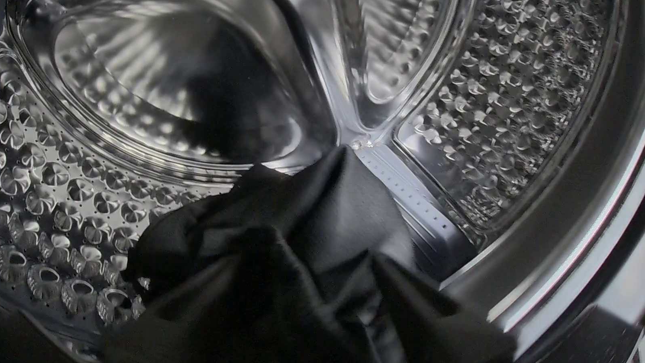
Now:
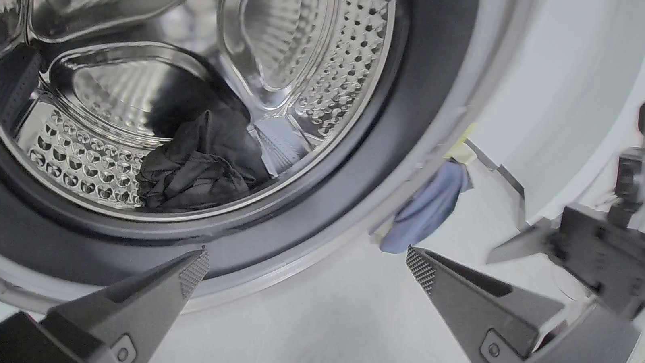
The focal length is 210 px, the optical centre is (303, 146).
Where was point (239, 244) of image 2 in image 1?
out of view
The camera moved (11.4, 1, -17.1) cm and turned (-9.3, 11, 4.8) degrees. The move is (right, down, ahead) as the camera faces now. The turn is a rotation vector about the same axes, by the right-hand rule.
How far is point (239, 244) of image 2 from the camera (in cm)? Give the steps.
In image 1: out of view, so can't triangulate
Estimated depth ≈ 20.1 cm
